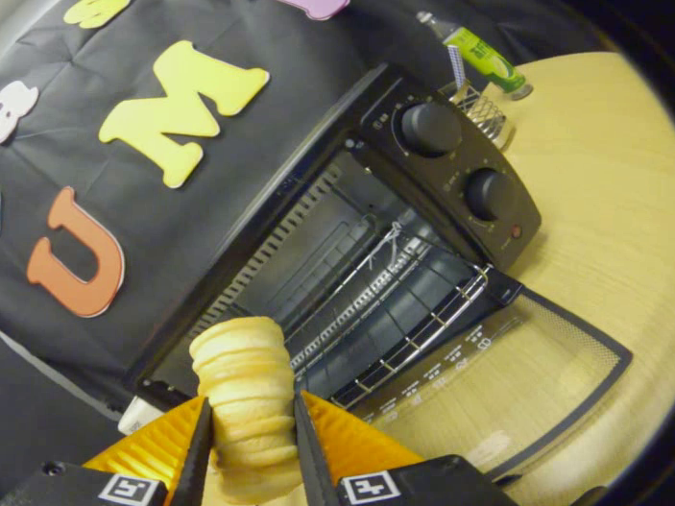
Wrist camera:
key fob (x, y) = not in view
